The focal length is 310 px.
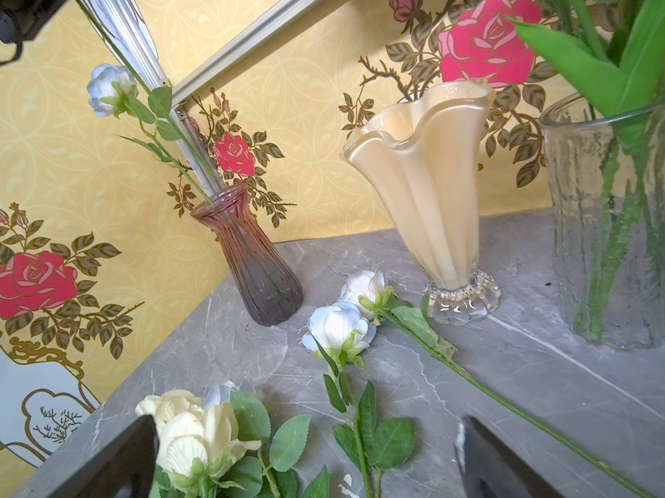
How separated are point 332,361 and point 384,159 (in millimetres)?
206

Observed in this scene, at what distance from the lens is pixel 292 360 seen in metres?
0.434

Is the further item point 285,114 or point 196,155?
point 196,155

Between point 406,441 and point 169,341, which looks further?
point 169,341

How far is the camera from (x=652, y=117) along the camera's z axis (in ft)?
0.671

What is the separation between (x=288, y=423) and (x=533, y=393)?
228mm

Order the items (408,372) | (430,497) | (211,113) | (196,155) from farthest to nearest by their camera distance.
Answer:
(196,155), (211,113), (408,372), (430,497)

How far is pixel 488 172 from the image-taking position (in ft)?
1.774

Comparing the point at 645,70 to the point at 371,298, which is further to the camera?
the point at 371,298

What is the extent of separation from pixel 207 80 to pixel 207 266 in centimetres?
42.1

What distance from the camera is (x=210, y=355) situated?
0.515 m

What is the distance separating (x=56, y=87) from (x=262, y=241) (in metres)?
0.510

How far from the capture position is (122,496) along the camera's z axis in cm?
7.5

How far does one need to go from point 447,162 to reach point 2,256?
2.260 feet

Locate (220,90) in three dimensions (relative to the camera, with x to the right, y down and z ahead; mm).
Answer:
(-249, -328, 668)

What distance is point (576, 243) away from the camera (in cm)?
27.9

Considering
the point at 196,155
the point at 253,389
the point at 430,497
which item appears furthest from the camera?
the point at 196,155

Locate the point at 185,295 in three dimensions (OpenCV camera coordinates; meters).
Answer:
(-0.371, 0.111, 0.745)

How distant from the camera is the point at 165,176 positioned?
72.3 centimetres

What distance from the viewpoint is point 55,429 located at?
1.660ft

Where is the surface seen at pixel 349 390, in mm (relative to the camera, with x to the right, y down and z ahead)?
(17, 145, 341)

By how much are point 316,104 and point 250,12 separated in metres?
0.189

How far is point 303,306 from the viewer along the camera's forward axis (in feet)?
1.738
